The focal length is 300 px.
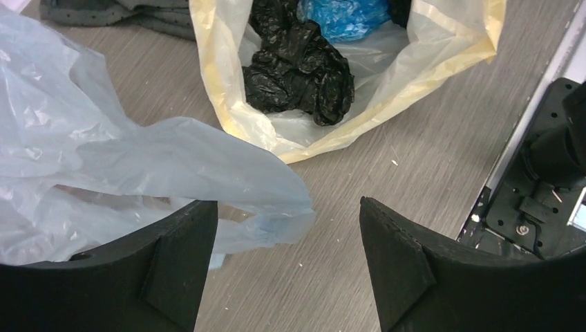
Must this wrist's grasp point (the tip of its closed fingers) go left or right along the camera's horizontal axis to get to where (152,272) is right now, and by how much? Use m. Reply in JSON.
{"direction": "left", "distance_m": 0.036}

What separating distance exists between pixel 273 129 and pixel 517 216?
0.283 meters

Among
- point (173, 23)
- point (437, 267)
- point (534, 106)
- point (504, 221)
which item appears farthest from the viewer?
point (173, 23)

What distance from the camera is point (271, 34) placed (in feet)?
1.137

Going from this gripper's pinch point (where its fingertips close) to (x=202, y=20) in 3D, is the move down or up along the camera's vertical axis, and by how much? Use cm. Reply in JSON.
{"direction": "up", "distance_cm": 15.3}

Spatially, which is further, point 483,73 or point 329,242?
point 483,73

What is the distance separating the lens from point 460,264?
0.209ft

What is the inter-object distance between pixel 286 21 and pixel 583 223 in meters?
0.386

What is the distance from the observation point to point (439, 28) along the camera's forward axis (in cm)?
26.1

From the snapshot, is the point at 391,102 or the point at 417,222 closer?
the point at 391,102

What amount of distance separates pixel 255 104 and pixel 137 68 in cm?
19.2

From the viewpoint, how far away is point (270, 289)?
1.083 ft

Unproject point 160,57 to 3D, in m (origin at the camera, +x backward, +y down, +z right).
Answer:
(-0.420, -0.157, -0.187)

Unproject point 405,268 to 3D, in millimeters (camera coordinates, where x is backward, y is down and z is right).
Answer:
(-91, 31, 35)

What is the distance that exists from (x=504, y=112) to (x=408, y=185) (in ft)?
0.482

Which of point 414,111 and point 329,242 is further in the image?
point 414,111

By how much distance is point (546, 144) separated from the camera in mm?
297

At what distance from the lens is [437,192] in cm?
33.7

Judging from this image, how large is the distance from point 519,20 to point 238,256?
0.458 meters

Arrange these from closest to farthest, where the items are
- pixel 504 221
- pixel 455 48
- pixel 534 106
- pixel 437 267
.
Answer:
pixel 437 267, pixel 455 48, pixel 504 221, pixel 534 106

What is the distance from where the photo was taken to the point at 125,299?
0.068 m

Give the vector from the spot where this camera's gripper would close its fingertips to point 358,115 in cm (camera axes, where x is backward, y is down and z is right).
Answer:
(-16.9, -7.3, 7.3)

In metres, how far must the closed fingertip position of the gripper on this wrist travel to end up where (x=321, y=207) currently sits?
0.201

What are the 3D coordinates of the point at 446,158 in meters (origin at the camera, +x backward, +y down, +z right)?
(-0.345, -0.011, 0.178)

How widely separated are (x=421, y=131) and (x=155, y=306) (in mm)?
344

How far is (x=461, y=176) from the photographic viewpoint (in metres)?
0.339

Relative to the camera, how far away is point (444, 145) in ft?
1.145
